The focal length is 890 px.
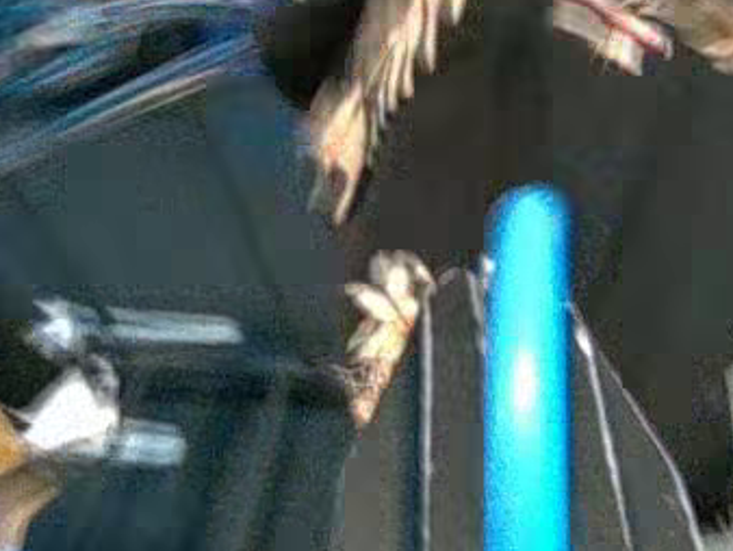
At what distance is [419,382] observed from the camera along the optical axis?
0.083 meters

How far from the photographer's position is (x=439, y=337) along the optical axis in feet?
0.289

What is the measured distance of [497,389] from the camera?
0.073m

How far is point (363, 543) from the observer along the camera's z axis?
7.5 cm

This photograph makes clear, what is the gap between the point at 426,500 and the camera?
0.247 feet

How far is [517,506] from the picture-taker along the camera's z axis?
0.226 ft

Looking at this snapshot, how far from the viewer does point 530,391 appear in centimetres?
7.3

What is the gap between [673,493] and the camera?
7.6 cm
